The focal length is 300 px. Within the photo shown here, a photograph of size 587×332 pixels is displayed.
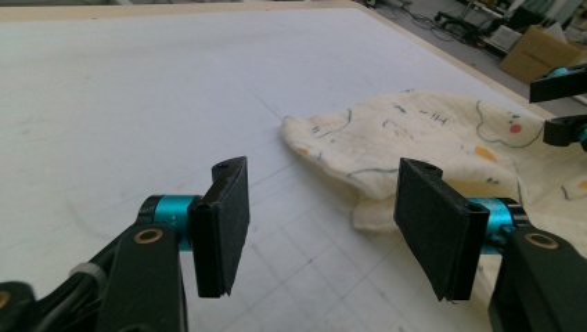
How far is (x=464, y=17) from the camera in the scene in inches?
131.50

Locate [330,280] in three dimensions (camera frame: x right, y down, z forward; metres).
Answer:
(0.019, 0.059, 0.154)

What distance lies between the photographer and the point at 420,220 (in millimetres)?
88

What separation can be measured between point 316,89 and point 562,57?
119.07 inches

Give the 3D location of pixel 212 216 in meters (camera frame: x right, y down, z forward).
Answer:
(-0.019, 0.012, 0.070)

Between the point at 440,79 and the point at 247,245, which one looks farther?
the point at 440,79

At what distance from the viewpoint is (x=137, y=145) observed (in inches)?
7.18

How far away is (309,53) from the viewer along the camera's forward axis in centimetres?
33.3

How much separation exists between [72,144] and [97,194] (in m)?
0.04

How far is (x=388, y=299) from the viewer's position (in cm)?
15.4

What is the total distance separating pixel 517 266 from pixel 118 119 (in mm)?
213

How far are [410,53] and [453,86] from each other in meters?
0.08

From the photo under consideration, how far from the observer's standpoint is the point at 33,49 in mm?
221

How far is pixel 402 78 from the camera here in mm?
350

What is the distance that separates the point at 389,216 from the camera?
175 millimetres

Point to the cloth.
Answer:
(417, 139)

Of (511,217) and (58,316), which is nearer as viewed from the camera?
(58,316)

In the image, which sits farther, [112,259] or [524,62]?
[524,62]
